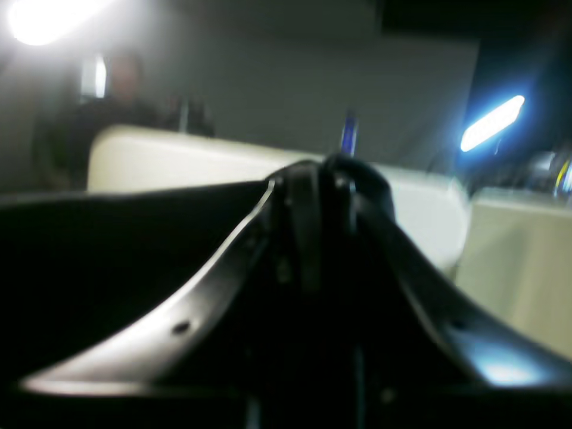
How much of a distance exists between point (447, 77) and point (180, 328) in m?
2.342

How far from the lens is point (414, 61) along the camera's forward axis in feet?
6.490

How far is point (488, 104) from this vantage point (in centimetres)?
195.2

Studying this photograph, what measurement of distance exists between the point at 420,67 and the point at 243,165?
190.8 centimetres

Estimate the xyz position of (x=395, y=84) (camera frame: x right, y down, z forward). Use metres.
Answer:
(0.697, -0.823, 2.006)

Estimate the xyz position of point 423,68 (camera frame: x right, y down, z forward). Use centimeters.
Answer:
(87.3, -92.5, 197.4)

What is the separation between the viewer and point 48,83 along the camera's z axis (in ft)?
7.603

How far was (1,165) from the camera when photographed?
2.408m

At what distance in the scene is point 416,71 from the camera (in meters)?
1.982

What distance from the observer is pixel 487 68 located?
1925mm

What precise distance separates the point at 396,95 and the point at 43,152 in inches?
93.08

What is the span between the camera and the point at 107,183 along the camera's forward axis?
1.934ft

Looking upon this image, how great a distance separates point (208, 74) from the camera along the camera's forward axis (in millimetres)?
2158

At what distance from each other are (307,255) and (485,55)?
95.66 inches

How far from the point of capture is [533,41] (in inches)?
73.66

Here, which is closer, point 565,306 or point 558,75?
point 565,306

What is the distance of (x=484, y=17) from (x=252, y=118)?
62.23 inches

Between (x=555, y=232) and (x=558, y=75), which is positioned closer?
(x=555, y=232)

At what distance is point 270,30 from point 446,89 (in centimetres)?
117.3

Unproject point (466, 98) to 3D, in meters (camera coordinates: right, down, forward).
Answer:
(1.154, -0.744, 1.961)
